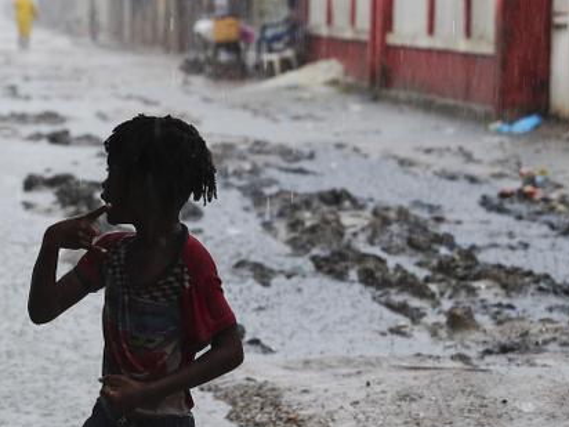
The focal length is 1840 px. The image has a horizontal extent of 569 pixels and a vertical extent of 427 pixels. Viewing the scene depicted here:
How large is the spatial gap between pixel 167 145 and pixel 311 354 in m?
3.99

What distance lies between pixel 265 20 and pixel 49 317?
34.4 metres

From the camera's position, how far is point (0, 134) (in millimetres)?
18823

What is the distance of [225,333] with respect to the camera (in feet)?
12.1

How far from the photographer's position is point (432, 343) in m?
7.79

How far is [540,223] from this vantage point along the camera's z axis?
11.9 metres

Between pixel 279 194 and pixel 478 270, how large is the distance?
3955mm

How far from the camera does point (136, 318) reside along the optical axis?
371 centimetres

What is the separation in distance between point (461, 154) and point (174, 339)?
13.7 metres

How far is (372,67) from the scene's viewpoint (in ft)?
91.1

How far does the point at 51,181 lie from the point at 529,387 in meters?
7.58

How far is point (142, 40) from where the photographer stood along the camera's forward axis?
5573cm

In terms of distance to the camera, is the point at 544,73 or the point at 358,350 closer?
the point at 358,350

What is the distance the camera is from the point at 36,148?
56.0 feet

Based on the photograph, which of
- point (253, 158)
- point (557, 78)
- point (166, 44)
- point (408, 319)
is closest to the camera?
point (408, 319)

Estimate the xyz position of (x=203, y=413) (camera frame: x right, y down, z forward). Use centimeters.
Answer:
(-29, 72, 655)

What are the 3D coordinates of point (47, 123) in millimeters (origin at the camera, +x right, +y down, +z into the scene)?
(-2611, -995, 20193)

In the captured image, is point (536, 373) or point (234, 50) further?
point (234, 50)

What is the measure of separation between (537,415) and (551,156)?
10776 mm

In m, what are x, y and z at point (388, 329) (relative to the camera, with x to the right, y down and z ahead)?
(0.45, 0.51, 8.12)

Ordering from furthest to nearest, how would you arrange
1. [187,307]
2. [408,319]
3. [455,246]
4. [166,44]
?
[166,44] > [455,246] > [408,319] > [187,307]

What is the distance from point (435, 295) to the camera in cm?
901
